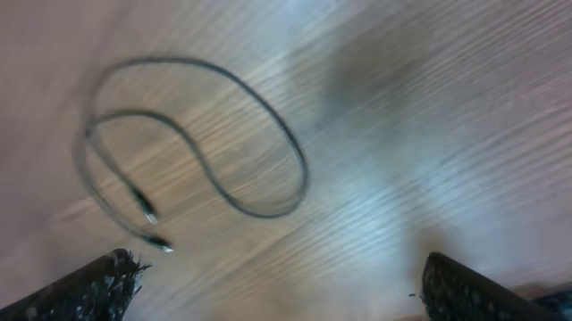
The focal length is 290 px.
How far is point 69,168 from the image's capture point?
34.6cm

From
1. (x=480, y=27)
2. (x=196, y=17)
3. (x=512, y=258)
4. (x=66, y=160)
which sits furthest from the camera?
(x=66, y=160)

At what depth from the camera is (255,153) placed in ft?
0.973

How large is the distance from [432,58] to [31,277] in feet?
2.055

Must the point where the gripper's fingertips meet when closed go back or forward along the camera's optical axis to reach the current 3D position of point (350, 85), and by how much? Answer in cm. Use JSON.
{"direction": "forward", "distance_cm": 15.8}

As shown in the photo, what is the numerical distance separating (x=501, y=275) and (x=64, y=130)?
508 millimetres

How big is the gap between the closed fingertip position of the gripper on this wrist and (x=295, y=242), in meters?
0.252

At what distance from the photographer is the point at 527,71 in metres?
0.226

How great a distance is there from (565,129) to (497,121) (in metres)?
0.053

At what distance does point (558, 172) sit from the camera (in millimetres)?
255

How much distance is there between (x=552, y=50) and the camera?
218 millimetres

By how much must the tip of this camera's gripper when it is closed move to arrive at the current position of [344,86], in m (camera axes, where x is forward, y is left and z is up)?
(0.159, -0.054, 0.099)

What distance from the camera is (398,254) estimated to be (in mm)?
321

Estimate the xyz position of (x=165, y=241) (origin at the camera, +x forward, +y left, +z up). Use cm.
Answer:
(37.2, 15.1, -10.6)

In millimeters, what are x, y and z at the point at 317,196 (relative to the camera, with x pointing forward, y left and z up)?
(306, -36, -40)

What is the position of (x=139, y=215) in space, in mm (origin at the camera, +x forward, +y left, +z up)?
(360, 179, -70)

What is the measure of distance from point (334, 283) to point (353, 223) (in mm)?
93

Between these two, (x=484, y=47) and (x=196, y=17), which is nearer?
(x=484, y=47)

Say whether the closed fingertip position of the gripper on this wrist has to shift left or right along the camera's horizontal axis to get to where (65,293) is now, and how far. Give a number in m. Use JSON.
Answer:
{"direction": "left", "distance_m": 0.048}

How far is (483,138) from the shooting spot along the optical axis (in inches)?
9.98

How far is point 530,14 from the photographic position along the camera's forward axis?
21.1cm

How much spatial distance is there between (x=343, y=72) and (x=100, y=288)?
0.748 feet

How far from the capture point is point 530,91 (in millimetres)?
232

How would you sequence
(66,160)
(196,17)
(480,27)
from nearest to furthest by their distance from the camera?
(480,27) → (196,17) → (66,160)

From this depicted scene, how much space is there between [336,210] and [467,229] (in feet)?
0.438

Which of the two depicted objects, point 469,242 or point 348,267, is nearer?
point 469,242

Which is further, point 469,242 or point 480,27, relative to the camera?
point 469,242
